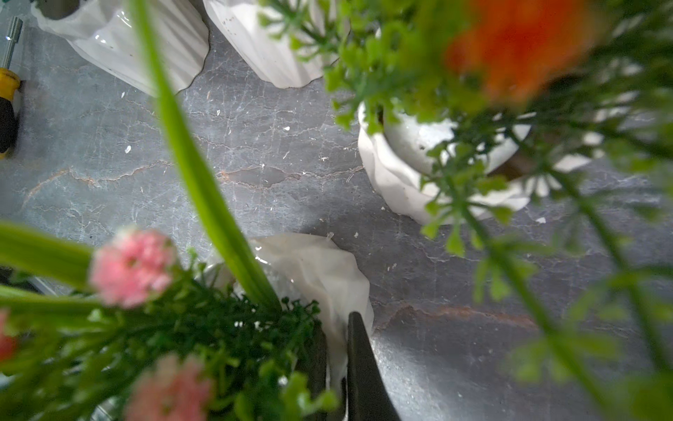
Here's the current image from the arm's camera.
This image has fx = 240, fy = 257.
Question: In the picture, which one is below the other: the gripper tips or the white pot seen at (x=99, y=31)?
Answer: the gripper tips

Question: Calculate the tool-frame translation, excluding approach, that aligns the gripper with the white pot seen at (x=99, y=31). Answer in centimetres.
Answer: 16.3 left / 11.5 up

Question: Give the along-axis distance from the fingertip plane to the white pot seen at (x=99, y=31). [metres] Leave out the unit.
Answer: 0.132

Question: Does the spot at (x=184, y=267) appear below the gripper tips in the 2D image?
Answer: no

